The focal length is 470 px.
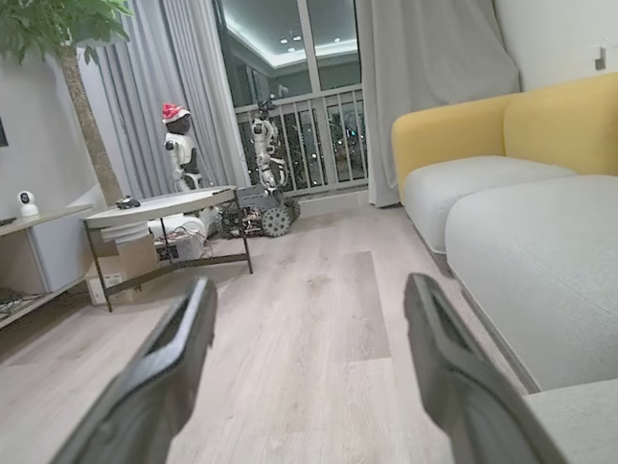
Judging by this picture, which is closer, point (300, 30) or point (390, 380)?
point (390, 380)

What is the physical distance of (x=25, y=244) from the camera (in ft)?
6.981

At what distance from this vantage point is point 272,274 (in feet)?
8.059

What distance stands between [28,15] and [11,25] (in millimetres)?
109

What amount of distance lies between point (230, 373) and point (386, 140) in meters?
2.607

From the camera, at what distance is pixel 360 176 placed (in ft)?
13.494

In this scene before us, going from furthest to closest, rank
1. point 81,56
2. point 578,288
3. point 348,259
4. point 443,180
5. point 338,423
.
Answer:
point 81,56, point 348,259, point 443,180, point 338,423, point 578,288

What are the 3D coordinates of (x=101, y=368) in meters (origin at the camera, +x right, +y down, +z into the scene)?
(-0.732, 0.482, 1.705)

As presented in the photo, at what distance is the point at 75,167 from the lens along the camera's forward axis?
3064 millimetres

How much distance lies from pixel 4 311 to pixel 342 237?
181.2 cm

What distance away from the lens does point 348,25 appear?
12.987ft

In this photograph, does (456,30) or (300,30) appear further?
(300,30)

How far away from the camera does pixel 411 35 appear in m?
3.562

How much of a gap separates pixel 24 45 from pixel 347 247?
7.158 feet

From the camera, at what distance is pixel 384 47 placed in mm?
3594

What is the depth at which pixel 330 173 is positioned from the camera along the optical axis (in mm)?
4131

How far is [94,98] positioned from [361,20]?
2.044 m

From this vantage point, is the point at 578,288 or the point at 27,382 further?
the point at 27,382

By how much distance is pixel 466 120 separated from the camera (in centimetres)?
280.0

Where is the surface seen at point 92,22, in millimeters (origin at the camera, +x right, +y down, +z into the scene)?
(-1343, -1298, 2914)

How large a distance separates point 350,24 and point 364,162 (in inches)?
45.60

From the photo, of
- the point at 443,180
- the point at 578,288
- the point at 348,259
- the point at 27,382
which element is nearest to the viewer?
the point at 578,288

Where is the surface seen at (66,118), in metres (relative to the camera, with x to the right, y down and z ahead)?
(-1.559, -0.729, 3.048)
